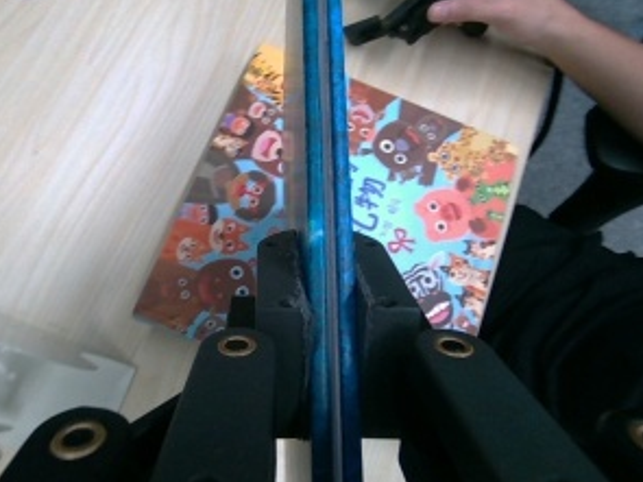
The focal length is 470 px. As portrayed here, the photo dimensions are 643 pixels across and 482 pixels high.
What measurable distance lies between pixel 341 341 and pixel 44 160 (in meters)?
0.400

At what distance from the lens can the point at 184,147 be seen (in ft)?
1.369

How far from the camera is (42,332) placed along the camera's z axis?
13.55 inches

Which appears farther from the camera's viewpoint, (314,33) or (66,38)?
(66,38)

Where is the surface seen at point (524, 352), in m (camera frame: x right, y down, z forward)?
(0.204, 0.113, 0.502)

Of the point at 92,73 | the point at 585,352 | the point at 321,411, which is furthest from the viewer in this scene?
the point at 585,352

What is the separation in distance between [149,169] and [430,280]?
0.848 ft

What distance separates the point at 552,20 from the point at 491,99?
87 millimetres

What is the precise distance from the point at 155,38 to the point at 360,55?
0.661 feet

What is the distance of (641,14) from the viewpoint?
58.21 inches

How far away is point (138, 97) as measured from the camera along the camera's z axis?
0.420 metres

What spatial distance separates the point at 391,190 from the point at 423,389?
352 mm

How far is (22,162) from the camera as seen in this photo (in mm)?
383

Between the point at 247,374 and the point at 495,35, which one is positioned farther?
the point at 495,35

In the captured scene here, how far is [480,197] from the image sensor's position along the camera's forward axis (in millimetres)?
428

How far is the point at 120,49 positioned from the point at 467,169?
13.32 inches

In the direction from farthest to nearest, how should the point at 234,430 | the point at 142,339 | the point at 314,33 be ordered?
1. the point at 142,339
2. the point at 314,33
3. the point at 234,430

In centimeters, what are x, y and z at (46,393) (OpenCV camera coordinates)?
(-21.1, 11.7, 34.3)

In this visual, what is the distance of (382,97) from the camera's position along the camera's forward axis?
0.437 meters

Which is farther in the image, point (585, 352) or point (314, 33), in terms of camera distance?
point (585, 352)

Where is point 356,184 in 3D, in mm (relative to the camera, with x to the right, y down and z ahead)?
(28, -48, 407)

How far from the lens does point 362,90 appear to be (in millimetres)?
435

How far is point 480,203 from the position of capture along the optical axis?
0.426 m
